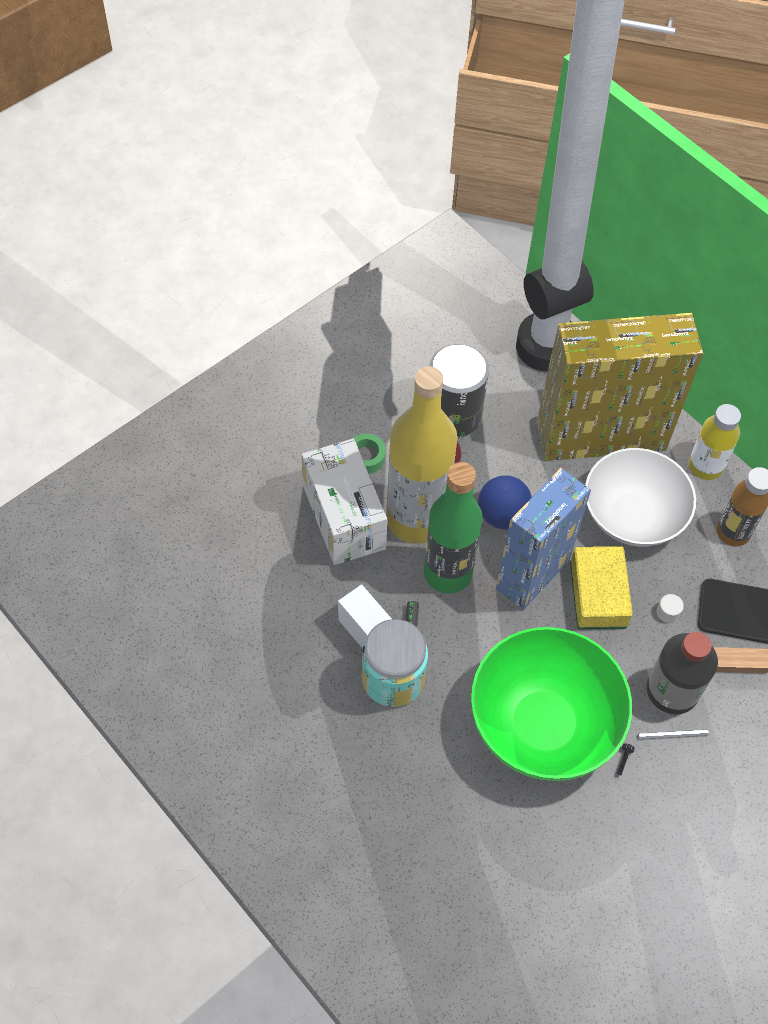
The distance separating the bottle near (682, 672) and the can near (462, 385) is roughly 0.44 m.
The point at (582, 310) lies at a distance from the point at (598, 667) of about 0.85 m.
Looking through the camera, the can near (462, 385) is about 1.67 m away.
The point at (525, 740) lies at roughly 1.56 m from the camera.
